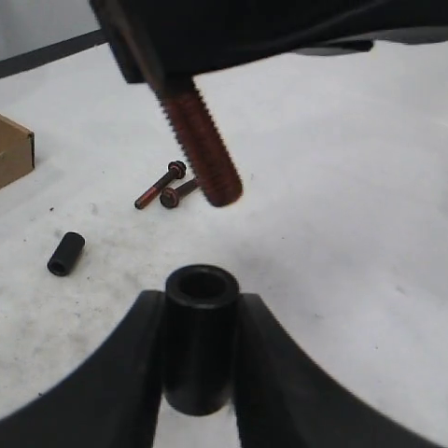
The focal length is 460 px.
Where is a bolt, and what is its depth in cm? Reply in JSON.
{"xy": [205, 154], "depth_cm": 9.4}
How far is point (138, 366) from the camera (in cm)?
8.2
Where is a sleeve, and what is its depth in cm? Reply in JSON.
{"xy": [198, 350], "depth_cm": 10.3}
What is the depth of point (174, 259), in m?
0.377
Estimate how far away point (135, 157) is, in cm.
48.9
